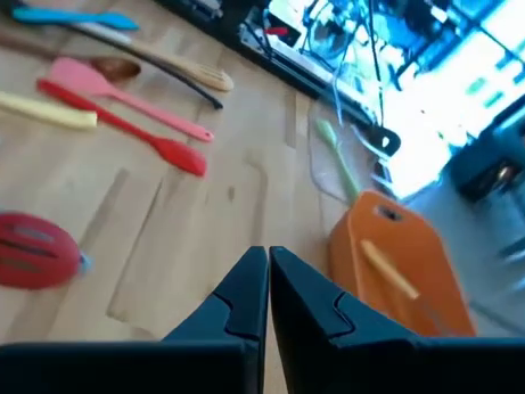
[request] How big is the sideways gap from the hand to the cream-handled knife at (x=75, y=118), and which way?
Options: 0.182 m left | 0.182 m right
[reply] 0.182 m left
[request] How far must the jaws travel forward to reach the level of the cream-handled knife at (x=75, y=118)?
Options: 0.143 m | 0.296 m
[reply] 0.296 m
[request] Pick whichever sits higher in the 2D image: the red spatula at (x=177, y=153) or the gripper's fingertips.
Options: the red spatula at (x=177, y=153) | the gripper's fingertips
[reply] the red spatula at (x=177, y=153)
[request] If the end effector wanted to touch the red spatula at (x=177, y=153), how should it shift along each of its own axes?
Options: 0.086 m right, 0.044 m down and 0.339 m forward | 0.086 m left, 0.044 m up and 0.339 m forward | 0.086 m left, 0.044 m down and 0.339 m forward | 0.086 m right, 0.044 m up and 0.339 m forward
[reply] 0.086 m left, 0.044 m down and 0.339 m forward
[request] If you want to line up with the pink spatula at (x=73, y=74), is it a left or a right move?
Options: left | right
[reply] left
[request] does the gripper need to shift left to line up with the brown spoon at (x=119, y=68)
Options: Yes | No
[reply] Yes
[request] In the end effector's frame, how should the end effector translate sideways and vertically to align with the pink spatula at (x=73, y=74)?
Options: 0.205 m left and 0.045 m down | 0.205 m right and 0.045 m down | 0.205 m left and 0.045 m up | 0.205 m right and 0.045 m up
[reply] 0.205 m left and 0.045 m up
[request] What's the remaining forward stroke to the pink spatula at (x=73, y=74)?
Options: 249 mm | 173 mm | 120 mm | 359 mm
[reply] 359 mm
